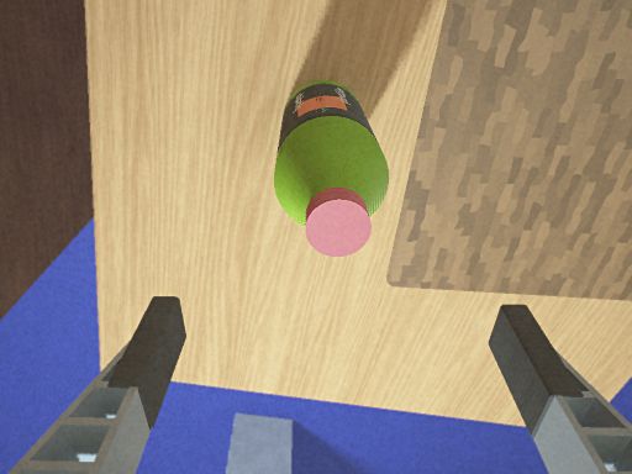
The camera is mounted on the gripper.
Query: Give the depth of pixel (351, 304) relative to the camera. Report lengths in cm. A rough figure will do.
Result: 44
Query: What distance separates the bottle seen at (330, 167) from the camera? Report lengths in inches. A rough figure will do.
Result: 8
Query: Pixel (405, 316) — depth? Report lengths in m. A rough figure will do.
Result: 0.45
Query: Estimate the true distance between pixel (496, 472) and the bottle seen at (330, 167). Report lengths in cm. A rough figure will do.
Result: 265
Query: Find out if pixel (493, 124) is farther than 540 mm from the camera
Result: No.
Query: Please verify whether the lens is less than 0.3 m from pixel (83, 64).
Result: No.
